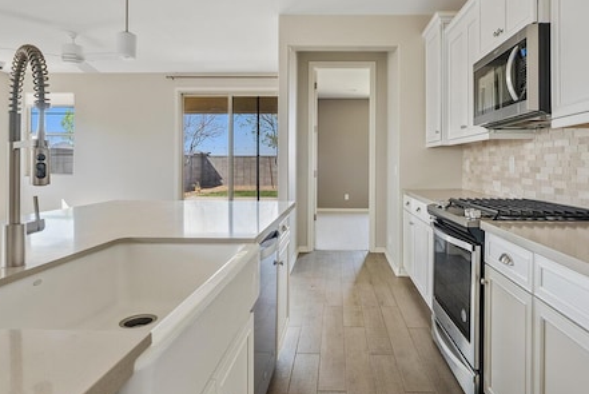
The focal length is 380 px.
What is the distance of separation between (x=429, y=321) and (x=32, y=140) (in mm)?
2653

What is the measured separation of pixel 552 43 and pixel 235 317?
5.48ft

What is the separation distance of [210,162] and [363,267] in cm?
398

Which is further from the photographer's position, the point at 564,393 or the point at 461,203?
the point at 461,203

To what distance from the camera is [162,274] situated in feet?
4.64

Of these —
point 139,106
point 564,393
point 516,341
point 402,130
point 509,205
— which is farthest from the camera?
point 139,106

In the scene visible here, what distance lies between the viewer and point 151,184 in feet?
22.8

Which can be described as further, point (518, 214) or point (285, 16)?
point (285, 16)

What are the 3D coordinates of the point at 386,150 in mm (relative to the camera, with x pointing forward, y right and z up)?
(4512, 1148, 586)

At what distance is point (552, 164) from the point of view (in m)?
2.02

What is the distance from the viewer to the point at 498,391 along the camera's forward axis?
1.60 metres

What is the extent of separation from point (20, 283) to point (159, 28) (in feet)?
13.4

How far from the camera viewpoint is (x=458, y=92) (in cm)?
277

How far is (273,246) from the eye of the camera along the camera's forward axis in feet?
5.80

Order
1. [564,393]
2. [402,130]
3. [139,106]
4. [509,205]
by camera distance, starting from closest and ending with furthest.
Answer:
[564,393]
[509,205]
[402,130]
[139,106]

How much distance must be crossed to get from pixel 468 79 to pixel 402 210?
1.44 metres

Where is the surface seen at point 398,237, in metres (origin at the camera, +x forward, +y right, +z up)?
(3.75, 1.06, -0.39)

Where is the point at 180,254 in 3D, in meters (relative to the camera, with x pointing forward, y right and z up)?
(1.39, -0.39, -0.20)

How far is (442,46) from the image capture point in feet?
10.1

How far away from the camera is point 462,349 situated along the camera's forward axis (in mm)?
1907

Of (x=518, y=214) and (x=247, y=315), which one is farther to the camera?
(x=518, y=214)

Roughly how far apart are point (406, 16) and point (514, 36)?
2110mm

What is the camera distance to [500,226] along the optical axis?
1515 mm
